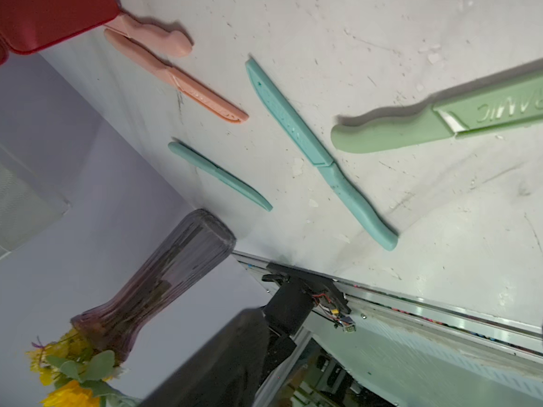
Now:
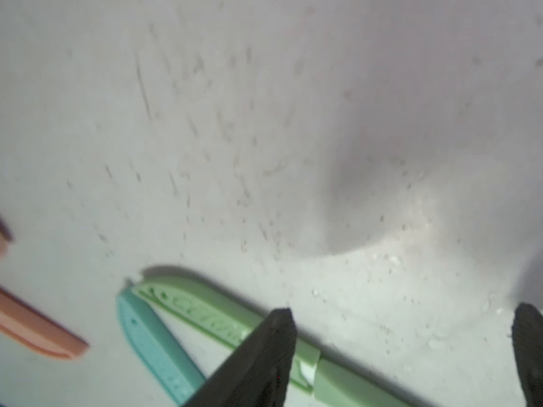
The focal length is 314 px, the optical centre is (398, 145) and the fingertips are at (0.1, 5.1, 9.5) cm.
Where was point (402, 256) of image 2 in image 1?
out of view
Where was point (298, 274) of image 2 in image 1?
[333, 17]
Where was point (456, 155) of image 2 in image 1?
out of view
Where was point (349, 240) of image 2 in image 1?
out of view
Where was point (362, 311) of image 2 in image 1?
[379, 38]
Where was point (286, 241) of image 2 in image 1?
out of view
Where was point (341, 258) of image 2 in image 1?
out of view
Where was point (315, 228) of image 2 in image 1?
out of view
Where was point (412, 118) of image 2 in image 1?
out of view
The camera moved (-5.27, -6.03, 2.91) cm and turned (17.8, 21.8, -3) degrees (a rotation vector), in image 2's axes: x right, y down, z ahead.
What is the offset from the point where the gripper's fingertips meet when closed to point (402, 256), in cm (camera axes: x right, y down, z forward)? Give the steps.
Same point in image 1: out of view, so can't triangulate
Estimated depth ~ 10.4 cm
Right of the camera ~ 0.1 cm
Down from the camera ~ 3.4 cm
From the fingertips = (right, down, depth) - fingertips = (0.1, 3.4, 10.4) - (0.1, 5.1, 9.5) = (0.0, -1.7, 0.9) cm
If I closed now, would that point be between the fingertips? no
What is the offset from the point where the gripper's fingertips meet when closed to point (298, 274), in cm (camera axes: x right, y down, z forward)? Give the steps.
Same point in image 1: (333, 17)
Lens distortion: small, but non-square pixels can throw off triangulation
Estimated depth ~ 11.7 cm
Right of the camera ~ -3.7 cm
Down from the camera ~ 4.5 cm
From the fingertips = (right, down, depth) - fingertips = (-3.7, 4.5, 11.7) - (0.1, 5.1, 9.5) = (-3.8, -0.6, 2.2) cm
If I closed now, would that point be between the fingertips? no
